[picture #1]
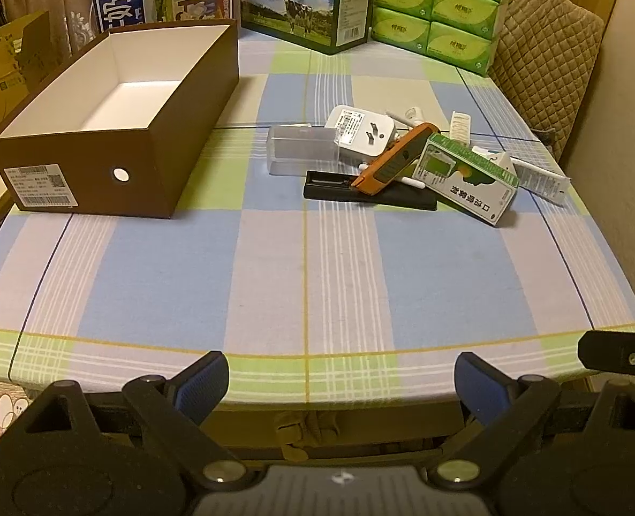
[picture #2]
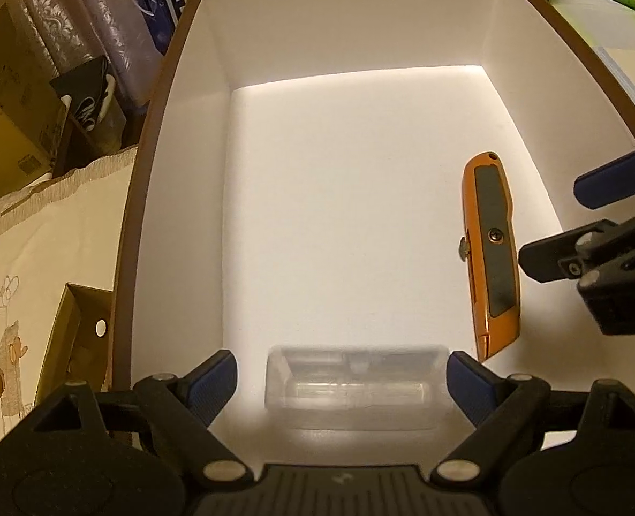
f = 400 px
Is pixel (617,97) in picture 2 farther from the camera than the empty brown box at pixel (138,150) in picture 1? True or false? False.
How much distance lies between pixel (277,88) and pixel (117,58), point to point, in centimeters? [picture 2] Approximately 133.6 centimeters.
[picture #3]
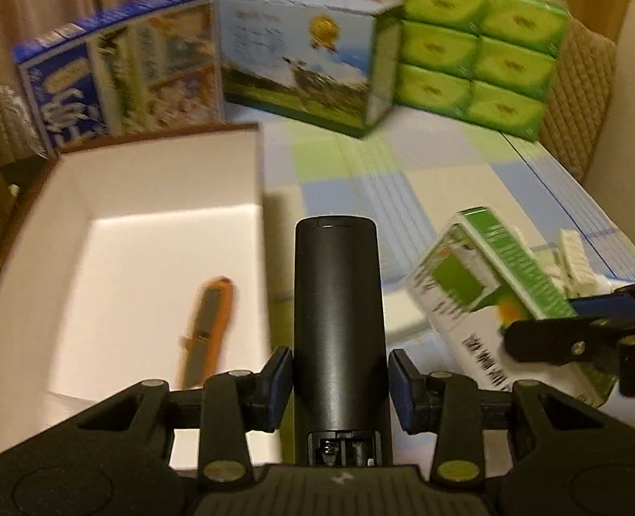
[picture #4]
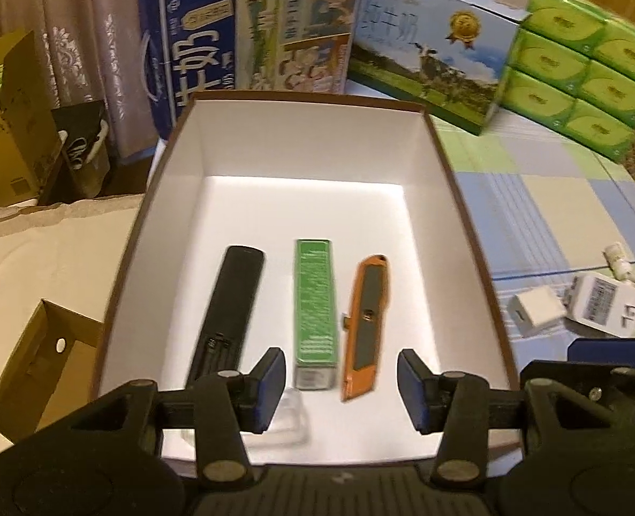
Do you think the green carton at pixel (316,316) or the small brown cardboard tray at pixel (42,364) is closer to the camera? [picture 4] The green carton.
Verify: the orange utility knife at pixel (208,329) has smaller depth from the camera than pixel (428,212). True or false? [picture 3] True.
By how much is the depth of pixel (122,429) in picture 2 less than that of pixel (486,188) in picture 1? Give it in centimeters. 32.5 centimeters.
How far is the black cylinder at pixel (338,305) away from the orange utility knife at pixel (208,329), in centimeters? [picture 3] Approximately 22.9 centimeters.
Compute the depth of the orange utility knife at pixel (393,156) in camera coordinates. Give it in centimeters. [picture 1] Approximately 43.7 centimeters.
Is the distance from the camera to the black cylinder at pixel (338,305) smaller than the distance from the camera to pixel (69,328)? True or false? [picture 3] True.
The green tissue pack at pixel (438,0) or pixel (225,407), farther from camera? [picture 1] The green tissue pack at pixel (438,0).
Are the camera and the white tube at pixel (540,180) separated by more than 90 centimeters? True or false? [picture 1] False.
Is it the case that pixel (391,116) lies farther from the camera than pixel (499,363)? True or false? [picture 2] True.
